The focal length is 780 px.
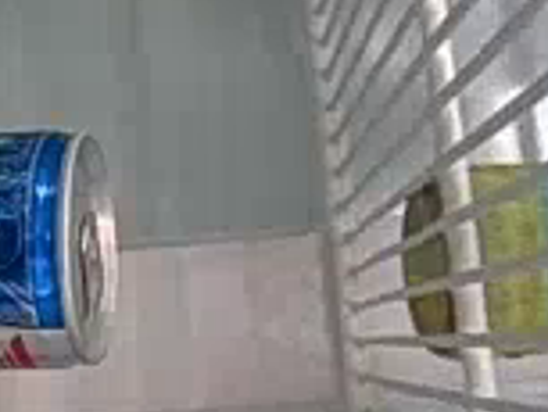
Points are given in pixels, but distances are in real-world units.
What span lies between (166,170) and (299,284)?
0.304 feet

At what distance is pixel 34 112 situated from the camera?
414 millimetres

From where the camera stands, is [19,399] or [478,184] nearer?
[478,184]

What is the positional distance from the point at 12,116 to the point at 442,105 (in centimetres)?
26.6

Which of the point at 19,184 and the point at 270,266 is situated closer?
the point at 19,184

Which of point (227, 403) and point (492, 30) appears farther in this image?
point (492, 30)

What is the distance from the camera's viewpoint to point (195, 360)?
0.384m

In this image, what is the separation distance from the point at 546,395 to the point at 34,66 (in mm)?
325

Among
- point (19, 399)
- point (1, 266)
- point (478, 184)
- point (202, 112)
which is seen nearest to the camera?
point (1, 266)

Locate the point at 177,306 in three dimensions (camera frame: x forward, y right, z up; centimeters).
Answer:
(38.8, -4.9, -5.1)

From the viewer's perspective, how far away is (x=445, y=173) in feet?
0.756

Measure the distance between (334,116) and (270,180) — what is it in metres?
0.048

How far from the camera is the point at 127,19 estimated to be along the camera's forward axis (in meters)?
0.424

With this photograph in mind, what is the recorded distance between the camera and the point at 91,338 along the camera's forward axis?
0.523 feet

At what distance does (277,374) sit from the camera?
38.5 cm

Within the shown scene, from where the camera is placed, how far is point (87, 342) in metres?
0.158

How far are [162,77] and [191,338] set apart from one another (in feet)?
0.463

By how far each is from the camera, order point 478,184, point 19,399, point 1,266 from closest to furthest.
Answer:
point 1,266
point 478,184
point 19,399

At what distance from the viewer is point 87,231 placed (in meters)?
0.165

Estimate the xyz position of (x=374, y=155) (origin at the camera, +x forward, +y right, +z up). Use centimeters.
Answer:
(37.9, 4.7, 2.4)

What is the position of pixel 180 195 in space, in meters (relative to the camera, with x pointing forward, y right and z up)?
(0.409, -0.050, 0.005)

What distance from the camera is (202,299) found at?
1.277 feet

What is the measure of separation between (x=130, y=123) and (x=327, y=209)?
114 mm
